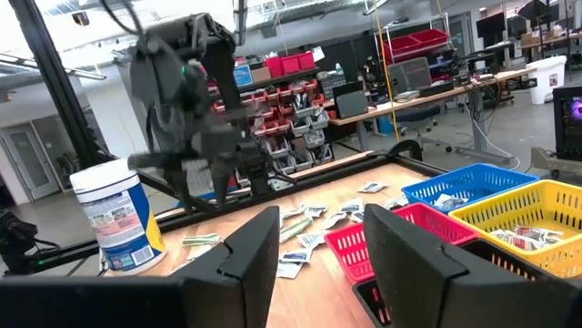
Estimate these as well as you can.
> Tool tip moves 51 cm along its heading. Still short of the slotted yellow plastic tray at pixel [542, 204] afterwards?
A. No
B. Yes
A
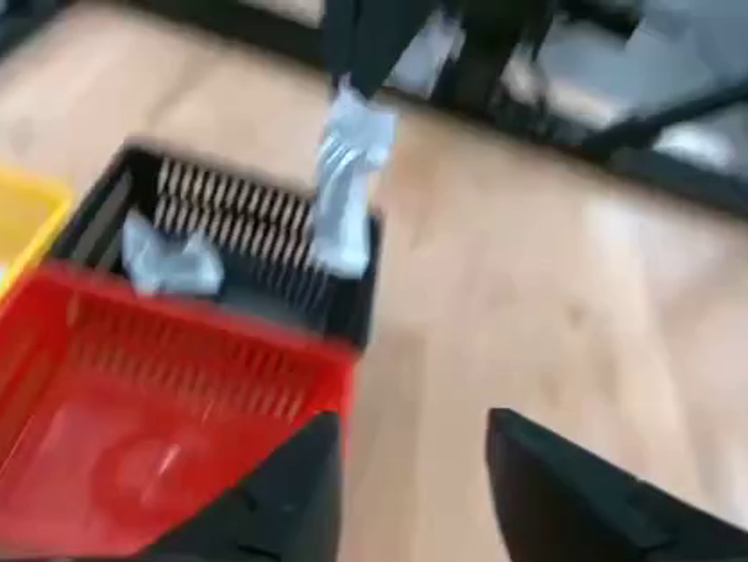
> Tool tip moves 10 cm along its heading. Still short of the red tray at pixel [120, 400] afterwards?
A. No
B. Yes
B
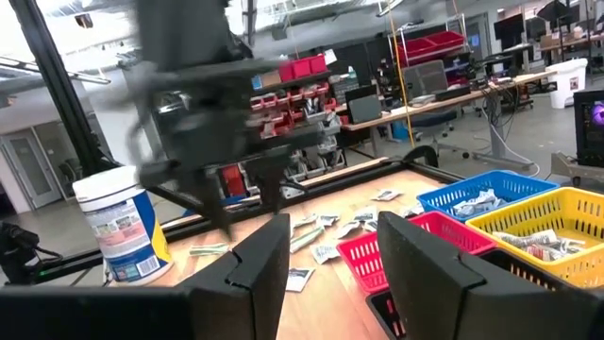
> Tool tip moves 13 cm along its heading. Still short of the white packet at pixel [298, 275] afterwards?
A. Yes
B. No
A
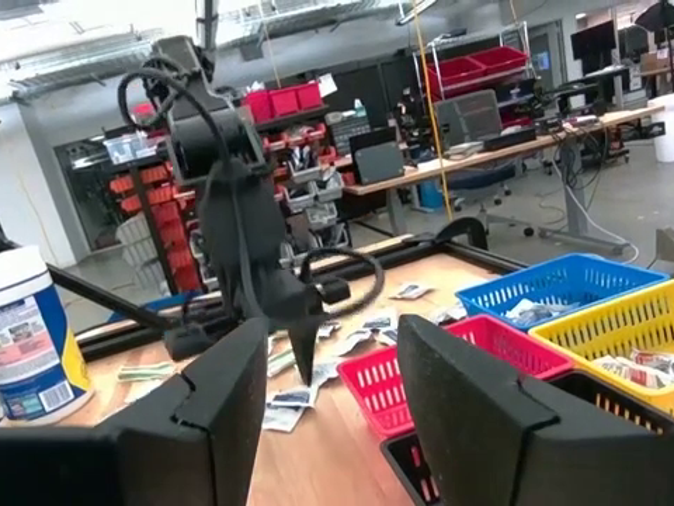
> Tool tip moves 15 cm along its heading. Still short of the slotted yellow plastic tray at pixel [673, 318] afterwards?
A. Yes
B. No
A
